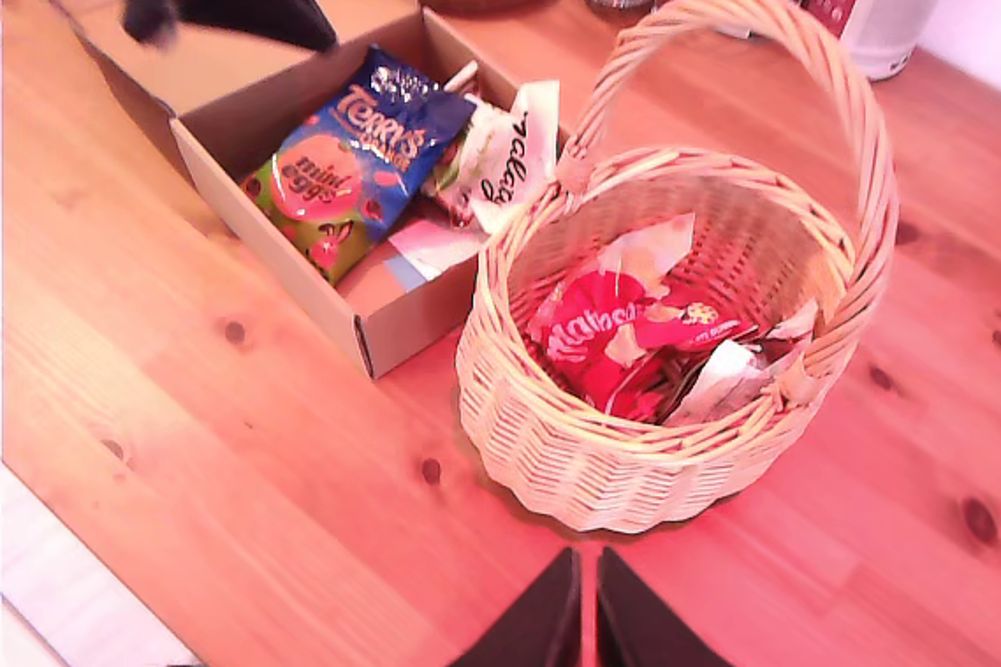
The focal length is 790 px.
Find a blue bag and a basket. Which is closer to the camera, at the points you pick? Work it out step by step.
Blue bag: pixel (379, 122), depth ≈ 52.8 cm
Basket: pixel (599, 456), depth ≈ 32.3 cm
Depths: 32.3 < 52.8
Answer: basket
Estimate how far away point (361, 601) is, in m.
0.423
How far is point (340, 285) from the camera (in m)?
0.521
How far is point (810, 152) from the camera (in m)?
0.634
